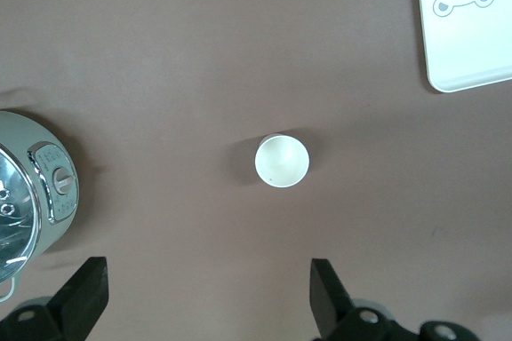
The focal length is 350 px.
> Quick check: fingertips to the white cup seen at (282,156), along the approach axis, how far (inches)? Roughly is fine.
About 15 in.
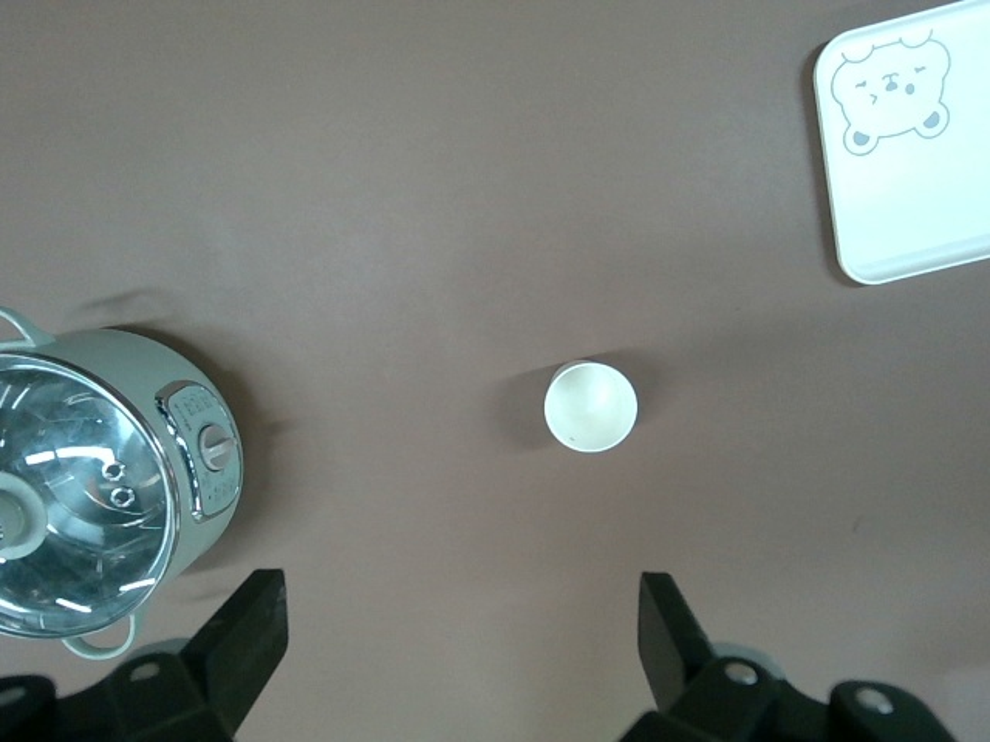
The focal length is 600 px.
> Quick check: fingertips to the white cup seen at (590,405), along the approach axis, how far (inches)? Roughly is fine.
About 16 in.
